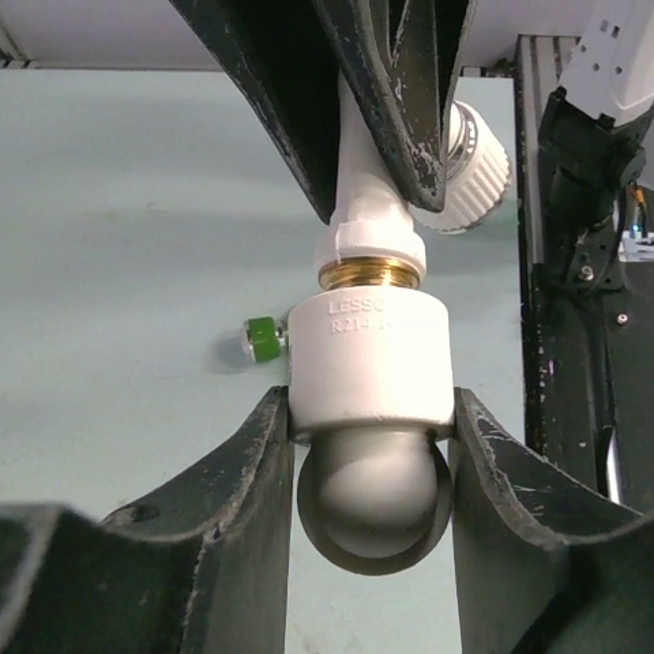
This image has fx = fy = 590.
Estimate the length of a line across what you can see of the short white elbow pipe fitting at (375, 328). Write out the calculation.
Physical span ≈ 3.5 cm
Endpoints: (288, 330), (447, 327)
Span in pixels = sqrt((447 - 288)^2 + (330 - 327)^2) = 159 px
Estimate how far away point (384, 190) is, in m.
0.141
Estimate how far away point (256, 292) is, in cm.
57.5
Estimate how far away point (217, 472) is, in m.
0.091
